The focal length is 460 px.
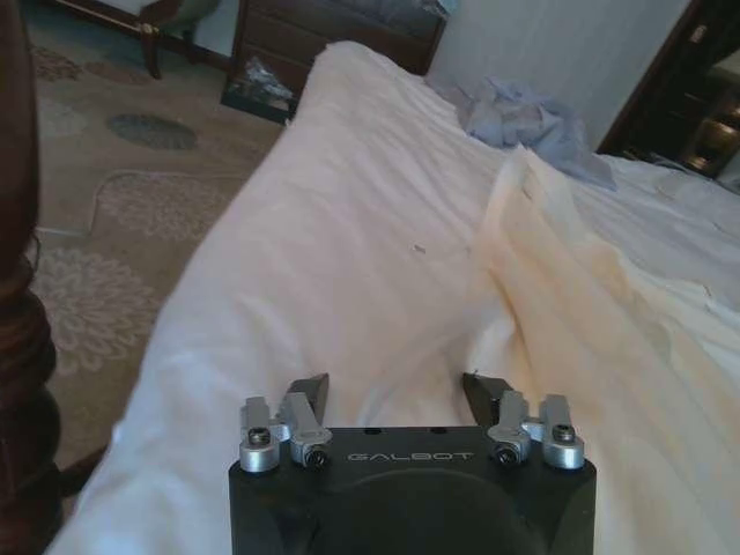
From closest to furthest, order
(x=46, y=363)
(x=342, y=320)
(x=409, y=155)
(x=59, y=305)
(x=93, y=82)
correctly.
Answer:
(x=342, y=320), (x=46, y=363), (x=409, y=155), (x=59, y=305), (x=93, y=82)

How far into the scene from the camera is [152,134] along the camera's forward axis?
1.87m

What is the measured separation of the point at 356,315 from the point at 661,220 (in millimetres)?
926

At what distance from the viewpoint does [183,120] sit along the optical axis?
6.961ft

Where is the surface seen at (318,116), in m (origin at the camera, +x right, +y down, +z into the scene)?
(-0.076, -0.237, 0.639)

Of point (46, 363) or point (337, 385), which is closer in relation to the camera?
point (337, 385)

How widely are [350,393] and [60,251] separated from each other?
1197 millimetres

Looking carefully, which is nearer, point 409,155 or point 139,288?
point 409,155

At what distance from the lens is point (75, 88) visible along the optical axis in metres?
2.00

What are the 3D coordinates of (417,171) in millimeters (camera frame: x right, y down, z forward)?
(57, -142, 573)

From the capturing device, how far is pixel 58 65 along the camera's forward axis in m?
2.14

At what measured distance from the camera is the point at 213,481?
0.17 meters

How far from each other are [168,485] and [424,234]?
0.32 metres

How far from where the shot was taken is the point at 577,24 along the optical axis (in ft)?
10.05

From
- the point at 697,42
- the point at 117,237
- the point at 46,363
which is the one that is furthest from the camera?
the point at 697,42

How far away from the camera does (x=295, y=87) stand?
276.3cm

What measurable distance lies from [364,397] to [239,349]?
6.7cm

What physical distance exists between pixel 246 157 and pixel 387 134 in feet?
4.99

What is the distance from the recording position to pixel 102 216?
1.31 meters

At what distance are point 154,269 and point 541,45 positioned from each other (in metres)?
3.06

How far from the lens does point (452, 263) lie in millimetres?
407

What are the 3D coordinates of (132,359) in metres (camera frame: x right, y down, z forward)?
(-0.502, 0.156, 0.947)

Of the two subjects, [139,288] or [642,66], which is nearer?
[139,288]
